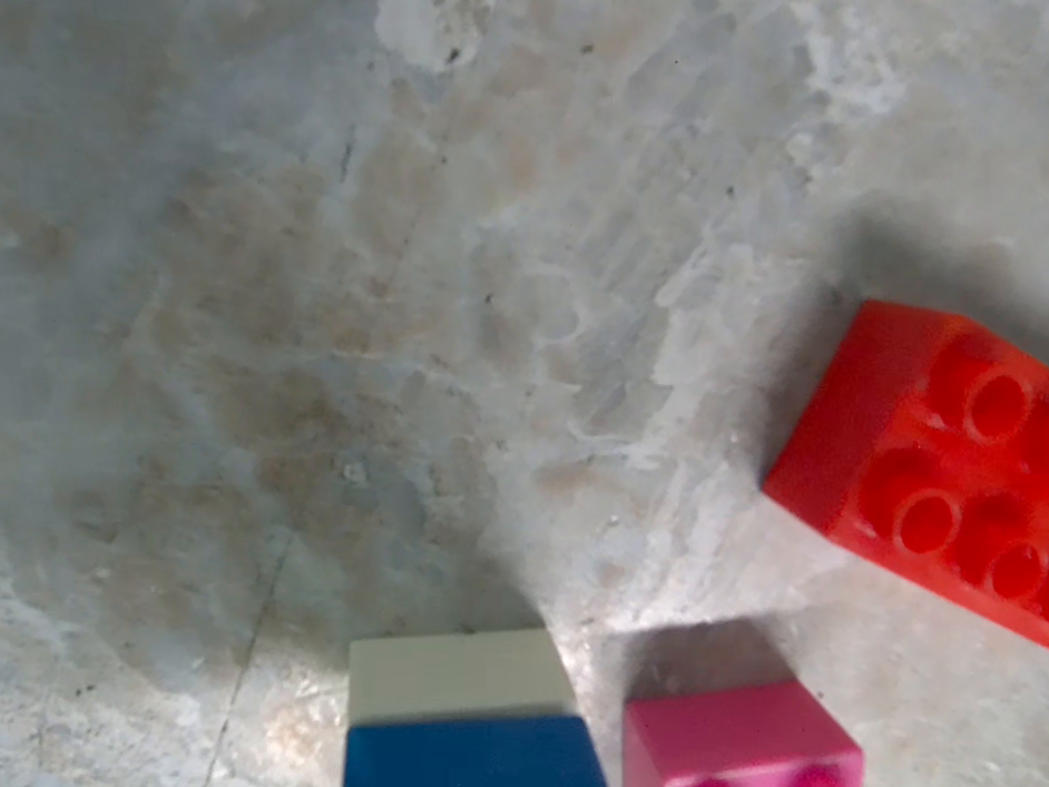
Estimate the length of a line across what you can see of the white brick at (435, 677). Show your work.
Actual size ≈ 3.2 cm
Edges: (348, 683), (565, 670)
Size in pixels = √((565 − 348)² + (683 − 670)²) = 217 px
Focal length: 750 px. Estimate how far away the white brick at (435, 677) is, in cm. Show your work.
Depth = focal length × actual size ÷ size in pixels = 750 × 3.2 ÷ 217 = 11.1 cm
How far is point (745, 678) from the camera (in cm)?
12.9
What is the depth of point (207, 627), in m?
0.117
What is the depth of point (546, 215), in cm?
10.5
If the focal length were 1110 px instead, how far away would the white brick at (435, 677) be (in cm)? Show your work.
Depth = focal length × actual size ÷ size in pixels = 1110 × 3.2 ÷ 217 = 16.4 cm
